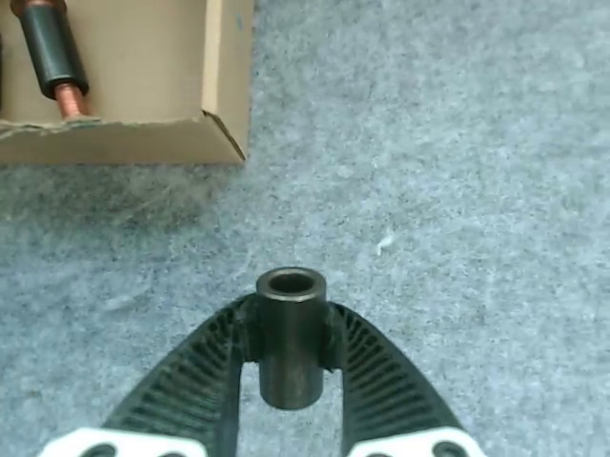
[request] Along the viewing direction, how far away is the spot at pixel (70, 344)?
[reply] around 0.178 m
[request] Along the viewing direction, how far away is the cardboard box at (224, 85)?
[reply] around 0.144 m
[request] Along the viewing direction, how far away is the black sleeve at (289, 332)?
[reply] around 0.113 m
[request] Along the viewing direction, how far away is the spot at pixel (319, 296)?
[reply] around 0.114 m
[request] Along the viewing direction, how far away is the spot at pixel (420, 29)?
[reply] around 0.190 m
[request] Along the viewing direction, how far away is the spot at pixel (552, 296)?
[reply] around 0.173 m
